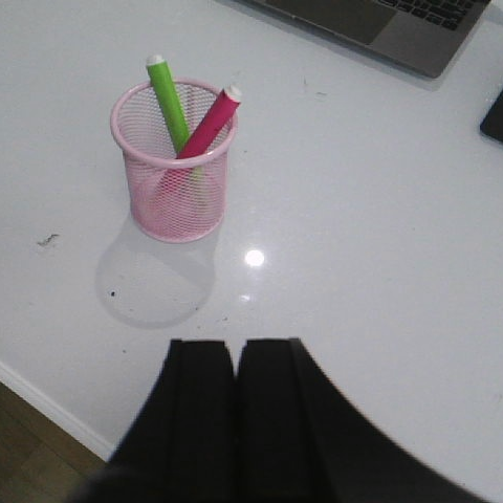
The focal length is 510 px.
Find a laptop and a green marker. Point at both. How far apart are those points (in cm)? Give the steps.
Laptop: pixel (420, 34), depth ≈ 58.9 cm
Green marker: pixel (157, 67), depth ≈ 35.6 cm
Gap in the image plane ≈ 29.0 cm
Depth gap = 58.9 - 35.6 = 23.3 cm
Total distance = sqrt(gap in the image plane^2 + depth gap^2) = sqrt(29.0^2 + 23.3^2) = 37.2 cm
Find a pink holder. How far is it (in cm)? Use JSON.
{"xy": [178, 194], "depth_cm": 37.3}
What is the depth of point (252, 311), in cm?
39.0
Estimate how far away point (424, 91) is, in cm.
54.7
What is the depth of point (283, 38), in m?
0.589
